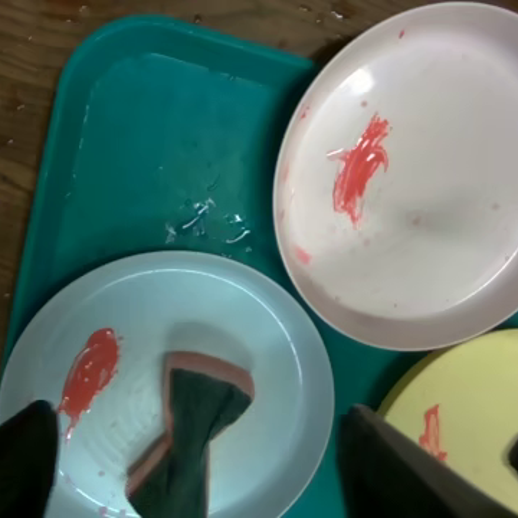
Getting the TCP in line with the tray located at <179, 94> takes 1cm to the left and 4cm up.
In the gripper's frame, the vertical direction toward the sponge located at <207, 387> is down.
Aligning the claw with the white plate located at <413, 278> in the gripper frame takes 13cm to the right and 6cm down.
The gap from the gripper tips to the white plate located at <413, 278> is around 23cm.
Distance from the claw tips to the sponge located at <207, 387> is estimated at 15cm.
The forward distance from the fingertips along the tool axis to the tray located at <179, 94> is 19cm.
